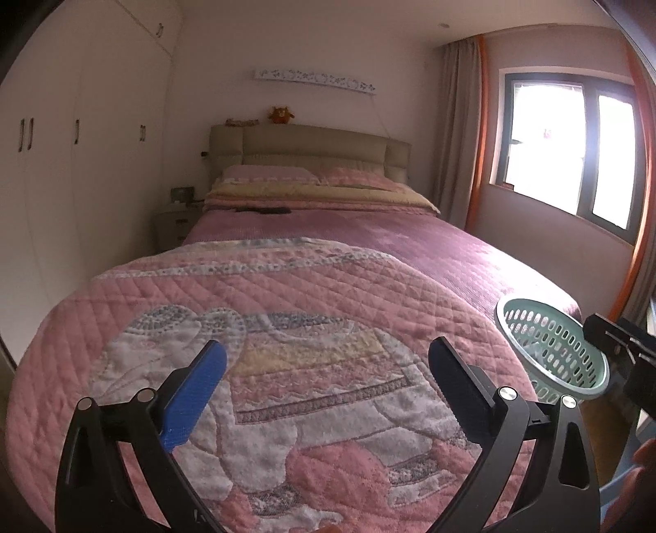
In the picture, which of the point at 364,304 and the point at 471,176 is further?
the point at 471,176

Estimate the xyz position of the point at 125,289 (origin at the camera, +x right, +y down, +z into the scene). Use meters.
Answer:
(-0.269, 0.023, 0.252)

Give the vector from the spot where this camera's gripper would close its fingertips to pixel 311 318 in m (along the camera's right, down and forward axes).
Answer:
(-0.019, 0.016, 0.138)

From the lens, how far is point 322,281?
33.4 cm

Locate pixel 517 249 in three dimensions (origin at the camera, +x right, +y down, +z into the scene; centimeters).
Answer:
(157.3, -18.8, 168.0)

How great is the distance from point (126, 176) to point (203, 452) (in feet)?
6.257

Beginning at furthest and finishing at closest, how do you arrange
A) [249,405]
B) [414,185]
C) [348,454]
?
[414,185] > [249,405] > [348,454]

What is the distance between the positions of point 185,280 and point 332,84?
95.03 inches

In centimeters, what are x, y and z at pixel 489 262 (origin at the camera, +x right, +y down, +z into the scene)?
(80.0, -4.7, 107.7)

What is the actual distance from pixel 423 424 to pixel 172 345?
234 mm

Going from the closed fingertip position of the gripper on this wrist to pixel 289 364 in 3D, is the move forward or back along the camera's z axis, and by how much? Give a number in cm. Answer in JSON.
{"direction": "forward", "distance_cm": 8.0}

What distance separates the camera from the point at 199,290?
0.286 meters

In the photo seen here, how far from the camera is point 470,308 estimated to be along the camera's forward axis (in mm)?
297

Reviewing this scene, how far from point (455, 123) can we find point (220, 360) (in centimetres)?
282.6

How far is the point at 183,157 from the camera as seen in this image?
1885 millimetres

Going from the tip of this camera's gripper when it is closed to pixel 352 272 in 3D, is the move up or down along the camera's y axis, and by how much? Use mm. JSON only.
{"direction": "up", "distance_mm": 34}

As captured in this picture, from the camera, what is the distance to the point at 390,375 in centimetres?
20.6

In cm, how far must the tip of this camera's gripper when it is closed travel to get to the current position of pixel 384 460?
9.9

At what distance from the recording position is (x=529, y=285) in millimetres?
876

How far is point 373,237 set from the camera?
118.7cm

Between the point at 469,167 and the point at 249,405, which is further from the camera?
the point at 469,167

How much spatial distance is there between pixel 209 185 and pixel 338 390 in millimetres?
2214

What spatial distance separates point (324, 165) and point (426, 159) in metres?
1.291

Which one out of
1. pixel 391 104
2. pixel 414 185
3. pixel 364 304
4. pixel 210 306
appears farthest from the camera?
pixel 414 185

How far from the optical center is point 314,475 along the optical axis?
0.398 ft

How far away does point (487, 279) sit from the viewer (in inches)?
35.03

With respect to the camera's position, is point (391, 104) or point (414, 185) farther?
point (414, 185)
